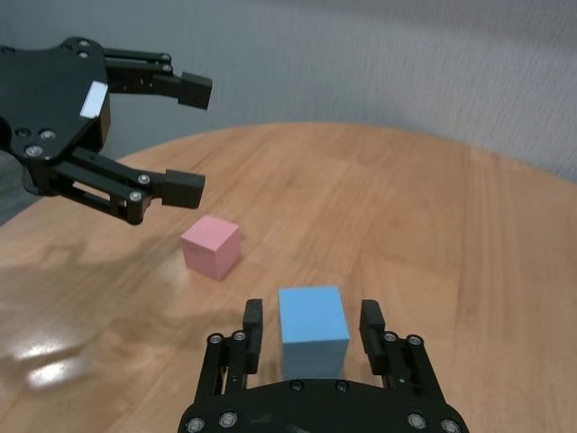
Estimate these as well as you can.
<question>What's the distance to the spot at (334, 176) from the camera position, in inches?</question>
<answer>approximately 14.6 in</answer>
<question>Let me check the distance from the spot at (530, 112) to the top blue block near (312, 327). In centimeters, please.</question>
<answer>approximately 37.2 cm</answer>
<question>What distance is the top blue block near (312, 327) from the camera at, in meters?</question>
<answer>approximately 0.159 m</answer>
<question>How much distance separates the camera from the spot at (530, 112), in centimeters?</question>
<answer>approximately 38.0 cm</answer>
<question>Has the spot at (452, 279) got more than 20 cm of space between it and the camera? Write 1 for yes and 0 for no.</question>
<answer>1</answer>
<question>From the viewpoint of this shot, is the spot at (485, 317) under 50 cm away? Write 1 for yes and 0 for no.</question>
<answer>1</answer>
